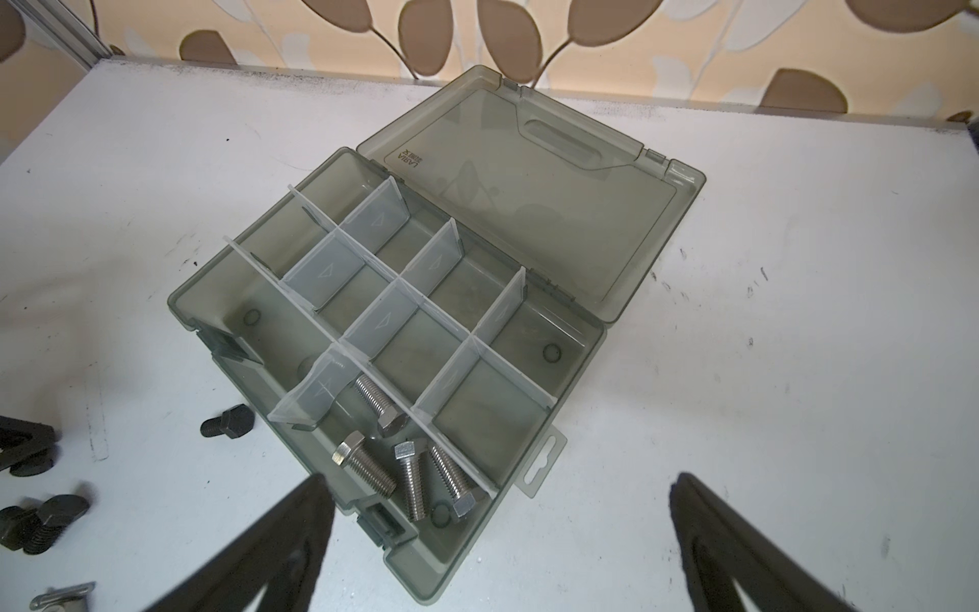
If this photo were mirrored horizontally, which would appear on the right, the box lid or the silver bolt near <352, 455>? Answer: the silver bolt
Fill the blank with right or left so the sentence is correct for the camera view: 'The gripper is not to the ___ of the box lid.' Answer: right
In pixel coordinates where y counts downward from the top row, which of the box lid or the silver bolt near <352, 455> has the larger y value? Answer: the silver bolt
